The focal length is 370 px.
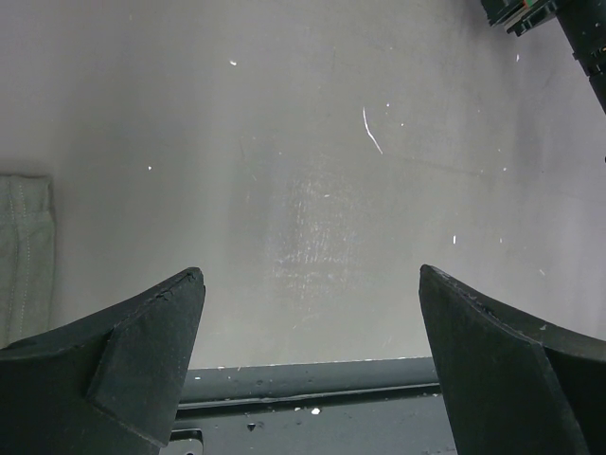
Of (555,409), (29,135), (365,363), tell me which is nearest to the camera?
(555,409)

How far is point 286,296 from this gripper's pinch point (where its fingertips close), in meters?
0.155

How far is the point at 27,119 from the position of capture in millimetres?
221

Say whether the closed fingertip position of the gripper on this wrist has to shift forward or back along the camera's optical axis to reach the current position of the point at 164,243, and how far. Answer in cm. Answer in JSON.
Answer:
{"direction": "forward", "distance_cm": 11.0}

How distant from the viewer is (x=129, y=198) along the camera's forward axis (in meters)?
0.248

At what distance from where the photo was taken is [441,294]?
123 mm

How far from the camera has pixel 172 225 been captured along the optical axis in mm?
260

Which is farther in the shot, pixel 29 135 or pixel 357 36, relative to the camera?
pixel 357 36

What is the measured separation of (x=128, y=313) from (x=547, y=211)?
0.435 m

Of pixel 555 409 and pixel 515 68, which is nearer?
pixel 555 409

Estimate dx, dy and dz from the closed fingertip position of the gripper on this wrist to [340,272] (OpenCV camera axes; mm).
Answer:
(27, 18, 165)

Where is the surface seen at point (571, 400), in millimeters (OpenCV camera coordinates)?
(44, 29, 61)

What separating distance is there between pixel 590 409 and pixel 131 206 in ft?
0.838

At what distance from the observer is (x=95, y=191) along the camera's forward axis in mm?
239

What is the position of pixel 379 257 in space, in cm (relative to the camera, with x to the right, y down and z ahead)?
(6.3, 2.6, 32.7)

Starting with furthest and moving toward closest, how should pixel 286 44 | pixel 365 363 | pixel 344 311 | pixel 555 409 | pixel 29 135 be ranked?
pixel 365 363
pixel 344 311
pixel 286 44
pixel 29 135
pixel 555 409

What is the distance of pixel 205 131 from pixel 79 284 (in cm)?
13.4

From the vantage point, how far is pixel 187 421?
283mm

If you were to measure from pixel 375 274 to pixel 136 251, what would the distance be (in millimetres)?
194

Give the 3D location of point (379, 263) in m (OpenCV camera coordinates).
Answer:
(0.063, 0.032, 0.328)

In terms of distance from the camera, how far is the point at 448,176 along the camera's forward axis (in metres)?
0.343

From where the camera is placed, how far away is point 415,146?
32.5 centimetres

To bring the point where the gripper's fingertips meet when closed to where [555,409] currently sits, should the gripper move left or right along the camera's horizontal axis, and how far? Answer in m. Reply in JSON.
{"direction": "right", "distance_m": 0.043}

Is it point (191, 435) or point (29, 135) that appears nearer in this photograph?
point (29, 135)

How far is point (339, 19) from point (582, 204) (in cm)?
34.7

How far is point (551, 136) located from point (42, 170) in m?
0.455

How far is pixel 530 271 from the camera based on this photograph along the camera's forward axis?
0.402 metres
